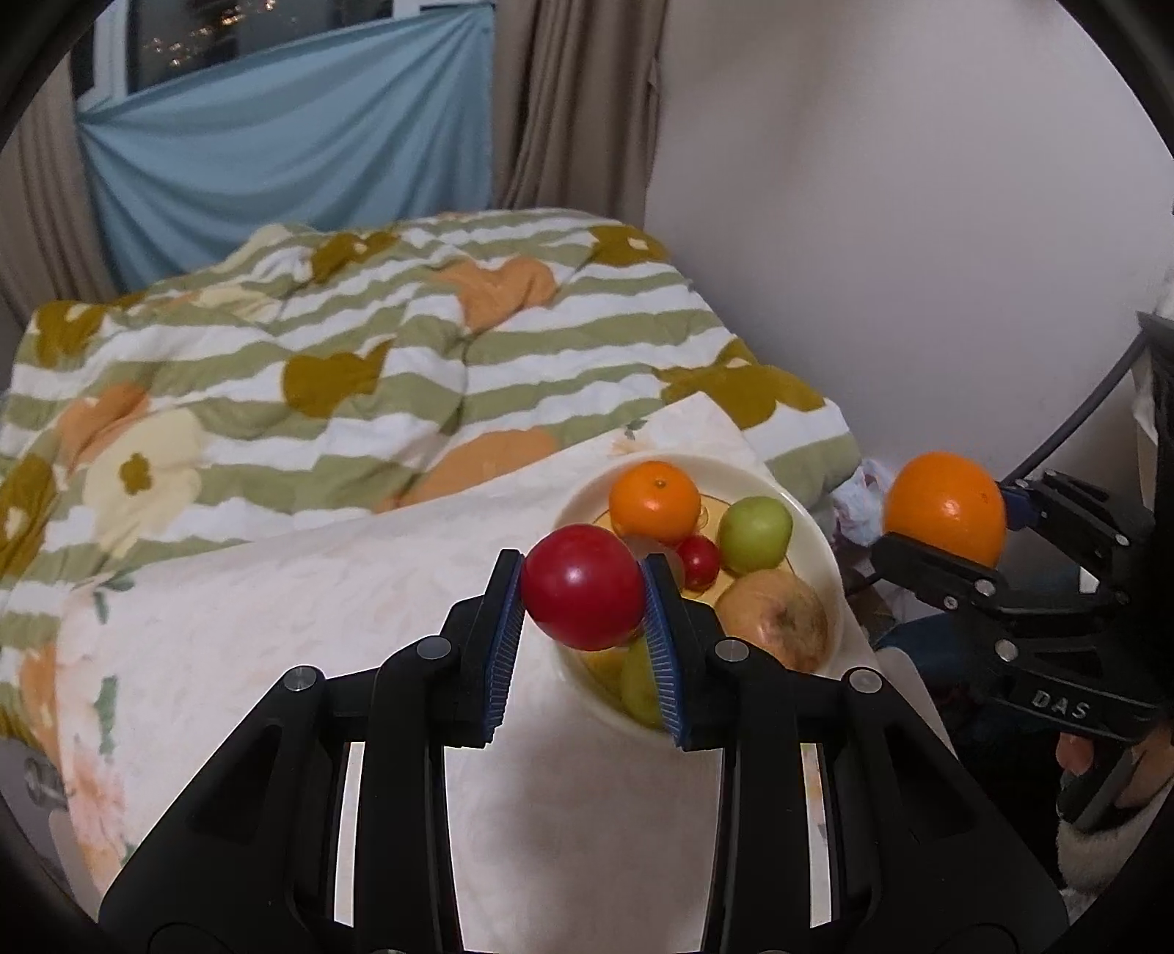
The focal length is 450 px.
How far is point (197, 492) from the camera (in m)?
0.47
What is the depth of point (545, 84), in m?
0.89
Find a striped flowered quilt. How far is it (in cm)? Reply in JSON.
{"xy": [315, 379], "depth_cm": 56.6}
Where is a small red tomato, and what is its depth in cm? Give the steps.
Position in the image: (580, 584)
Opposite edges: (536, 623), (632, 556)
Apparent size = √((632 − 536)² + (623 − 556)²) = 117 px
Actual size ≈ 2.8 cm
Depth = focal length × actual size / apparent size = 450 × 2.8 / 117 = 10.8 cm
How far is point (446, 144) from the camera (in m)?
1.08
